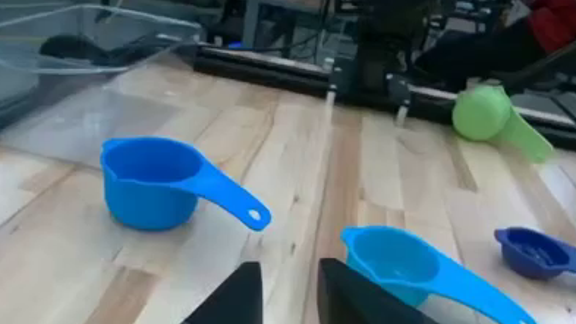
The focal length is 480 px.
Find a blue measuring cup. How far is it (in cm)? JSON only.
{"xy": [150, 198], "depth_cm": 35.0}
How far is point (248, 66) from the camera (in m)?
0.738
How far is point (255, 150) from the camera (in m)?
0.523
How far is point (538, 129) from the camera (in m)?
0.689
